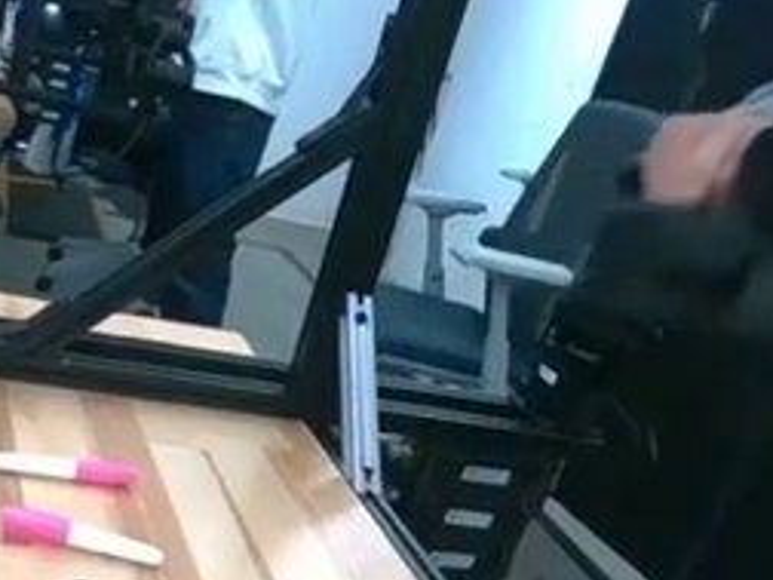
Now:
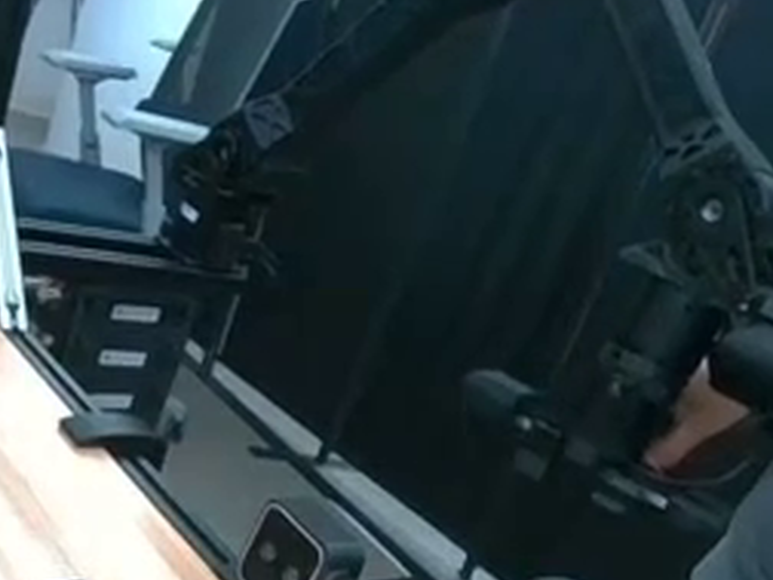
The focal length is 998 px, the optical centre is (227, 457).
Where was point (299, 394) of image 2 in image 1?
[639, 538]
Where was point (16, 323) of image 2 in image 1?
[371, 487]
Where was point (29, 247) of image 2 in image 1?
[384, 407]
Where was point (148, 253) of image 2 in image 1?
[501, 413]
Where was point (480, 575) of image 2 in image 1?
out of view
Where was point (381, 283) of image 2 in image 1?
[743, 428]
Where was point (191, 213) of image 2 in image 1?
[550, 375]
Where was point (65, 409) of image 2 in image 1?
out of view
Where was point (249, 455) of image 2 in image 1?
out of view
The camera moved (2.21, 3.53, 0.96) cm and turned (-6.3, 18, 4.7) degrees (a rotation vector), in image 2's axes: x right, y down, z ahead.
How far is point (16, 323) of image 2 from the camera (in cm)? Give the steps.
Same point in image 1: (371, 487)
Lens distortion: small
With the camera's turn undone = (371, 487) rotated by (6.3, -18, -4.7) degrees = (52, 377)
Parallax in y = 377 - 323 = 54 px
Pixels from centre = 377 - 457 = -80 px
Depth = (focal length * move down - pixels from centre * move ahead) / parallax = (998 * 3.53 - (-80) * 0.96) / 54 = (3522.94 - (-76.8)) / 54 = 3599.74 / 54 = 66.7 cm
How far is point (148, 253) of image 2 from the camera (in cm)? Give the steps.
Same point in image 1: (501, 413)
Lens distortion: small
With the camera's turn undone = (501, 413) rotated by (6.3, -18, -4.7) degrees = (173, 296)
Parallax in y = 296 - 253 = 43 px
Pixels from centre = 296 - 457 = -161 px
Depth = (focal length * move down - pixels from centre * move ahead) / parallax = (998 * 3.53 - (-161) * 0.96) / 43 = (3522.94 - (-154.56)) / 43 = 3677.5 / 43 = 85.5 cm
